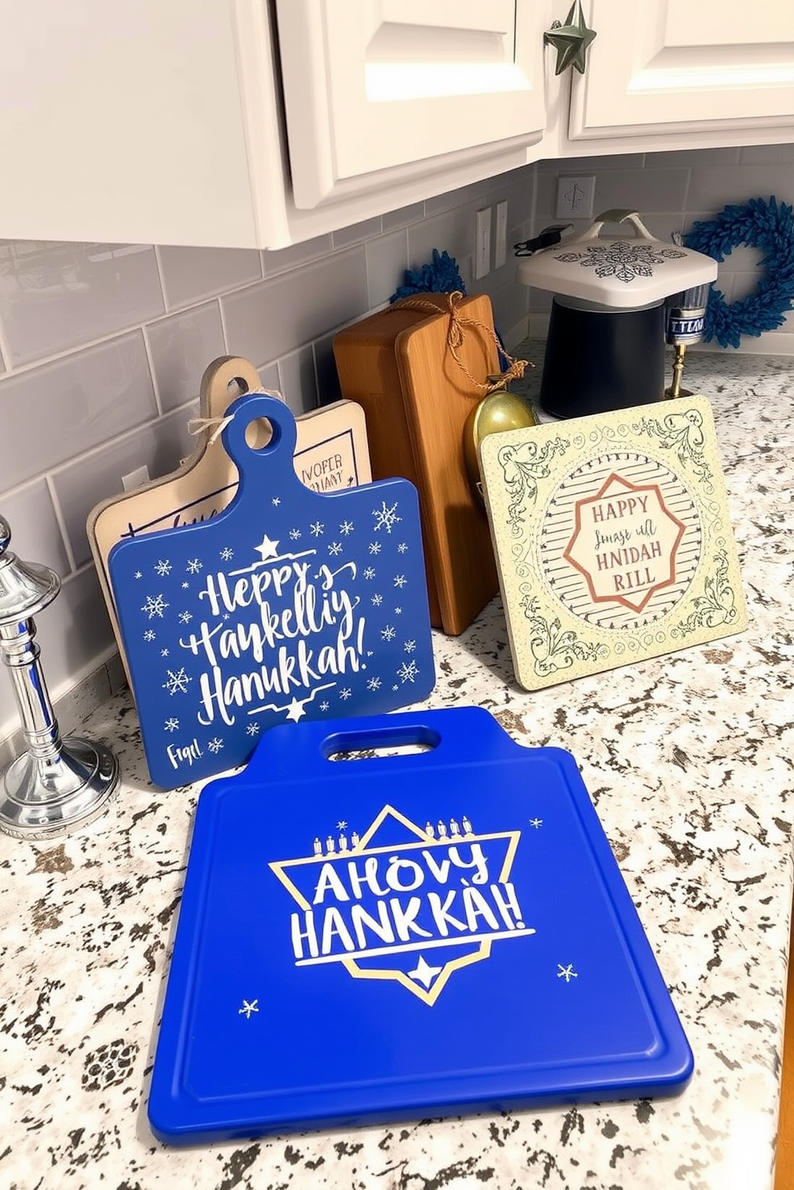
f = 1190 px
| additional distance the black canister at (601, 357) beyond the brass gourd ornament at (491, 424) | 0.235 meters. |
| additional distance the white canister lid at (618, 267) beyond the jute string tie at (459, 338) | 0.199 meters. |
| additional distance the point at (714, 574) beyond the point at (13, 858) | 0.166 meters. |
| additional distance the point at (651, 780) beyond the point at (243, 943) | 0.120 meters. |
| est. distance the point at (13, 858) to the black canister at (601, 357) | 0.770 meters. |
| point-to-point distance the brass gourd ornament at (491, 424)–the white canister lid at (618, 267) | 0.297 meters. |
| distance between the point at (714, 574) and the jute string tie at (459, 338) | 0.285 meters. |
